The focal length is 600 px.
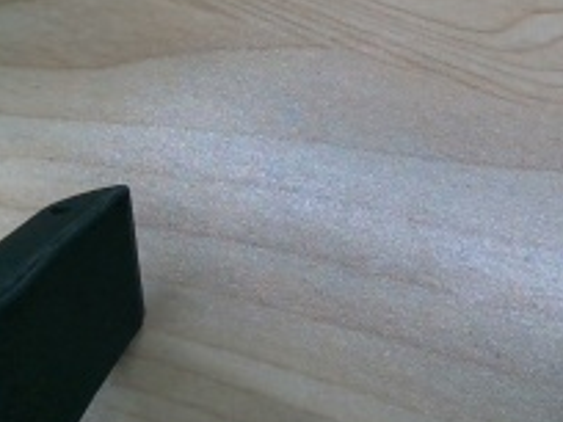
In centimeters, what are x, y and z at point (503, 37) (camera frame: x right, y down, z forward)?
(4.6, -3.6, 11.9)

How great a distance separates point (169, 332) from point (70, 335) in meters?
0.030

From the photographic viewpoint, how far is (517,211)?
10.3 centimetres

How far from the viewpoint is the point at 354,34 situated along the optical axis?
0.403ft

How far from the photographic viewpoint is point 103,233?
7.8 cm

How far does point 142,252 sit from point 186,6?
5.6 cm

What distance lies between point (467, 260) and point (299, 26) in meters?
0.061

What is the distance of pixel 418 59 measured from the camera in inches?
4.66

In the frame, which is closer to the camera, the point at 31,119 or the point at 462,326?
the point at 462,326

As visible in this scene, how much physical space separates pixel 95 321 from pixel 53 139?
5.5 cm

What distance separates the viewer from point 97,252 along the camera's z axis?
7.7cm

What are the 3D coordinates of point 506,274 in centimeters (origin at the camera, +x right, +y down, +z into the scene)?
(3.8, 1.1, 9.8)

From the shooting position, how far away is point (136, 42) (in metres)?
0.128

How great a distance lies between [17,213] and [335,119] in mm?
60

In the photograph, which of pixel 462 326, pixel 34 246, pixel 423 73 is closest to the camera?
pixel 34 246

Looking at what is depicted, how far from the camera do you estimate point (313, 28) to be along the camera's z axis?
124 mm

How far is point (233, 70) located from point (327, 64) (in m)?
0.019

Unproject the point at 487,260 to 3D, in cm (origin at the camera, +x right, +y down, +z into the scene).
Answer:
(3.5, 0.8, 10.0)

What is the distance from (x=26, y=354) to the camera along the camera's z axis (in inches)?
2.56

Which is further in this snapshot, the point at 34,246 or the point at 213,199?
the point at 213,199

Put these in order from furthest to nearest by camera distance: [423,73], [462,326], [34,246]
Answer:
[423,73] > [462,326] > [34,246]

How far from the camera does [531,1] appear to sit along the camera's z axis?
0.400ft

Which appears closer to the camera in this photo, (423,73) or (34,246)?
(34,246)
